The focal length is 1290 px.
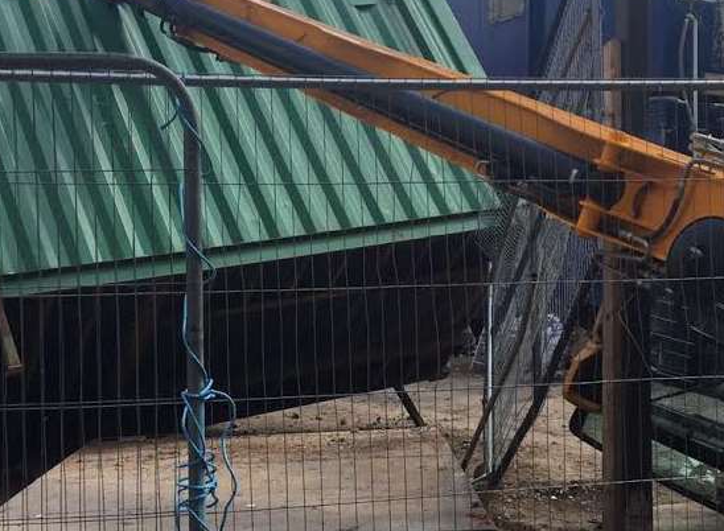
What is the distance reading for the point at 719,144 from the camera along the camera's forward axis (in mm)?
5616

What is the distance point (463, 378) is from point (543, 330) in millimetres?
3848

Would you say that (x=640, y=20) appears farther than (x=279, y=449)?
No

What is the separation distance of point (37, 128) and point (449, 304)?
3.29 meters

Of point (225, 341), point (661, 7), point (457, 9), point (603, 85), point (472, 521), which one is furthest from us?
point (457, 9)

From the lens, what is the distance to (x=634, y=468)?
21.2 ft

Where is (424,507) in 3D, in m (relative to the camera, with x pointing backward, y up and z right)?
(-6.03, -1.14, 0.30)

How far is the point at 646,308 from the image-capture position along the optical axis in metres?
6.56

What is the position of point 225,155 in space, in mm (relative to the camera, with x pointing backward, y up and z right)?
(-9562, 814, -1012)

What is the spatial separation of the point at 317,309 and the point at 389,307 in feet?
2.02

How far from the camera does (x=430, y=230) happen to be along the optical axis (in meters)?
9.24

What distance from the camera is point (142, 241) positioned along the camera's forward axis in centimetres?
881

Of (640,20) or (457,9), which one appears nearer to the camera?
(640,20)

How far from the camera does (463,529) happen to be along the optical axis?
5705 millimetres

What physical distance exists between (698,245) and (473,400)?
22.8ft

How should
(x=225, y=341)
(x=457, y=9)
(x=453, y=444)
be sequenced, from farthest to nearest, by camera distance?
(x=457, y=9) → (x=453, y=444) → (x=225, y=341)

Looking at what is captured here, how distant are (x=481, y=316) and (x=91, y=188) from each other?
311 cm

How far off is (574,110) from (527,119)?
5.41 feet

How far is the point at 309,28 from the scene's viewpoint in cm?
737

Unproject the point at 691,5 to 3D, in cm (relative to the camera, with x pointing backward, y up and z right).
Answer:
(-1480, 295, 375)

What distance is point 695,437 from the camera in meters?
6.44

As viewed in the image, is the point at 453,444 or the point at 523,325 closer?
the point at 523,325

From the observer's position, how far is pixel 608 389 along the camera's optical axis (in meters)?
6.41
